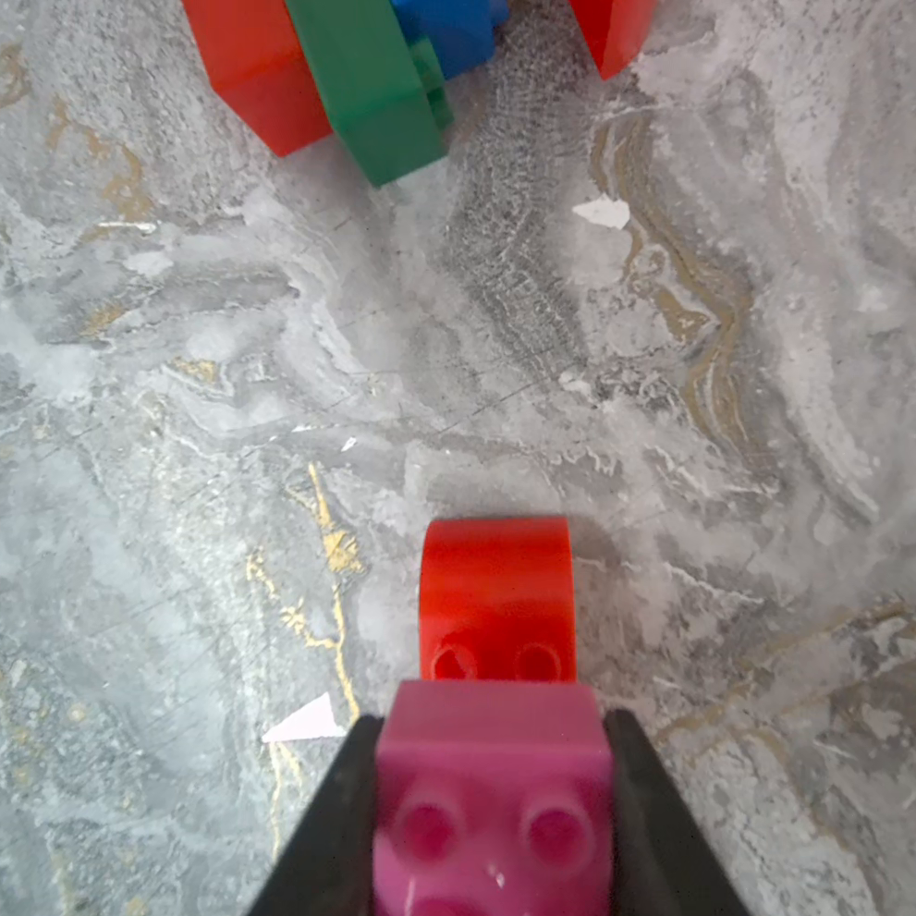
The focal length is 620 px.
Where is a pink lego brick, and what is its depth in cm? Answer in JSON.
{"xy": [493, 837], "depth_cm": 7.4}
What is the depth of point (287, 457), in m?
0.149
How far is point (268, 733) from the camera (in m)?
0.147
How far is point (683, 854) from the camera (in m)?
0.066
